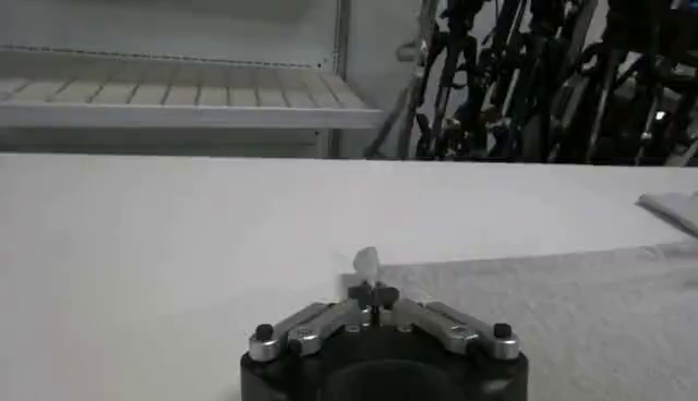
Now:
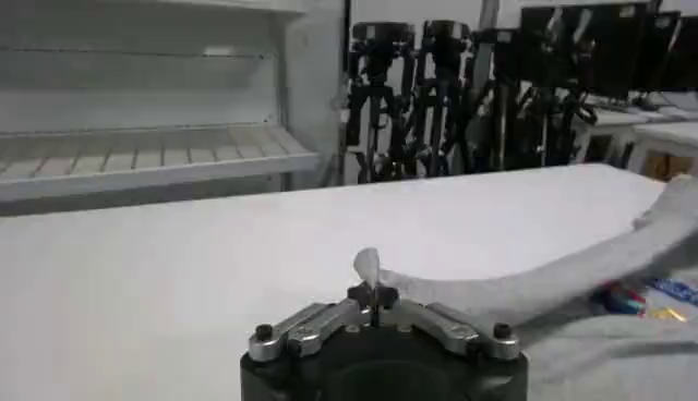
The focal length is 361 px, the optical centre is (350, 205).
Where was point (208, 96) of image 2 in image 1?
[258, 28]
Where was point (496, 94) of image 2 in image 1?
[601, 62]
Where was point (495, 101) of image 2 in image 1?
[598, 71]
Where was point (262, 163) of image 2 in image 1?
[311, 115]
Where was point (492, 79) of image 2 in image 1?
[598, 41]
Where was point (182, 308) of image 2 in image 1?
[169, 349]
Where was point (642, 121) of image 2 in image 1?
out of view
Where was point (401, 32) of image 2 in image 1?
out of view
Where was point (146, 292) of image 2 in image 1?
[121, 307]
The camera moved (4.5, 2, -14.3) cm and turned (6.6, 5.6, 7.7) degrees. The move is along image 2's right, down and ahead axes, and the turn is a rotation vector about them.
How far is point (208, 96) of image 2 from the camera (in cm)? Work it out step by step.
In image 1: (258, 28)
Lens distortion: small
Without the rotation = (258, 28) rotated by (-6.6, -5.6, -7.7) degrees = (205, 88)
Disparity in y = 88 - 96 = -8 px, too small to triangulate
Depth by eye ≈ 112.0 cm
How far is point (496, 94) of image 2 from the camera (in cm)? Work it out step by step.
In image 1: (601, 62)
Lens distortion: small
Without the rotation = (601, 62) rotated by (-6.6, -5.6, -7.7) degrees = (527, 88)
Disparity in x = 527 - 496 = 31 px
Pixels from centre = 527 - 350 = 177 px
Depth = (focal length × move right - pixels from centre × move ahead) / disparity = (361 × 4.5 - 177 × (-14.3)) / 31 = (1624.5 - (-2531.1)) / 31 = 4155.6 / 31 = 134.1 cm
